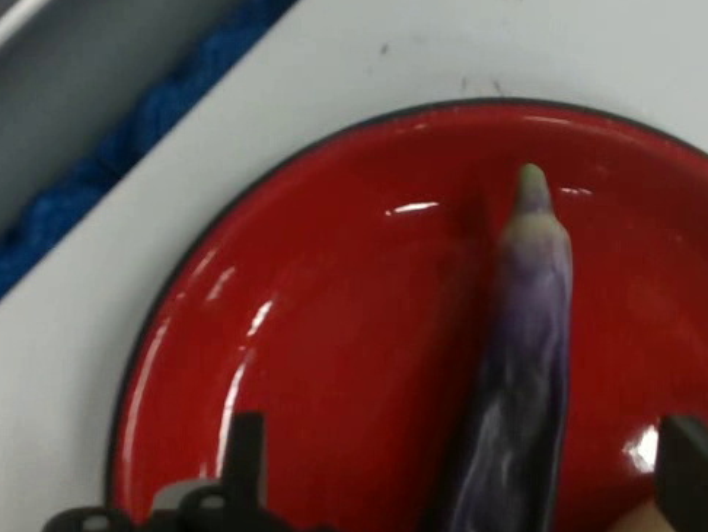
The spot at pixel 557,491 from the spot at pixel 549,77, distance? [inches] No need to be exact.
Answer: Approximately 6 inches.
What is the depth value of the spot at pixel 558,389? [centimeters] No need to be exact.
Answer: Approximately 28 centimeters.
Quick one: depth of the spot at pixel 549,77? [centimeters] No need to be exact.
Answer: Approximately 34 centimeters.
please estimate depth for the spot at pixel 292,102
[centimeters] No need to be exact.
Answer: Approximately 33 centimeters.
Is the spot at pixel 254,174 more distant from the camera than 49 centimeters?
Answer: Nope.
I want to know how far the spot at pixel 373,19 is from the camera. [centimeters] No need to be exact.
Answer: Approximately 34 centimeters.
